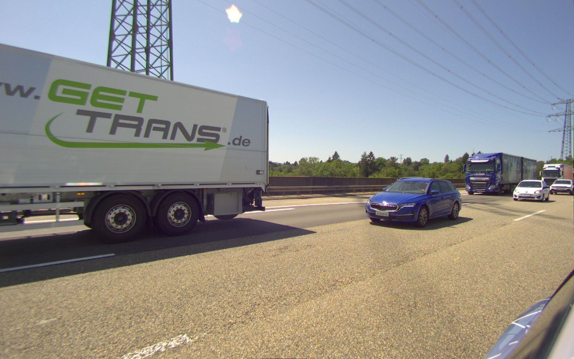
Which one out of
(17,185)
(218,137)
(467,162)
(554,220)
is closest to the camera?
(17,185)

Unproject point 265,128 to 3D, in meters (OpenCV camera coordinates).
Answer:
(-0.53, -1.39, 8.93)

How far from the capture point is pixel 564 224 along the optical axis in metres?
9.57

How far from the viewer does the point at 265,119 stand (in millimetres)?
8937

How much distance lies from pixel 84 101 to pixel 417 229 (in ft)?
28.4

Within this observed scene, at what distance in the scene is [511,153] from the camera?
29.6 m

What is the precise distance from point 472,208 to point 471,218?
176 inches

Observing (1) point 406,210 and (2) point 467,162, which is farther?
(2) point 467,162

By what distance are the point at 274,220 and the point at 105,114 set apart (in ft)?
19.0

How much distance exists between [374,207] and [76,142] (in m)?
7.99

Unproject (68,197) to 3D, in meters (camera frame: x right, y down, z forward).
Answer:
(-4.54, 0.44, 6.29)

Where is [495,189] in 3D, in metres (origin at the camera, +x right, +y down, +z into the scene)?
(19.13, 1.15, 26.73)

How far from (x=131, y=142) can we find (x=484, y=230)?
31.1 feet

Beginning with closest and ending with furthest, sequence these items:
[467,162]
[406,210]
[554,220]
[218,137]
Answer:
[218,137] → [406,210] → [554,220] → [467,162]

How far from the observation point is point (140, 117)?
21.7 feet

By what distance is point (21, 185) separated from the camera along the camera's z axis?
17.5 ft

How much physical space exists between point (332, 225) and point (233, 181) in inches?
130

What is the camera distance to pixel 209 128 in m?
7.72

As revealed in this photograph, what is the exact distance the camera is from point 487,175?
27.1m

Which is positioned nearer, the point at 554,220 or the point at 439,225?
the point at 439,225

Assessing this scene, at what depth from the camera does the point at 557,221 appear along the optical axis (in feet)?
34.0

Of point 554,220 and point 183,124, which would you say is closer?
point 183,124

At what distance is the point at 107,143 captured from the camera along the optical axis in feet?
20.3
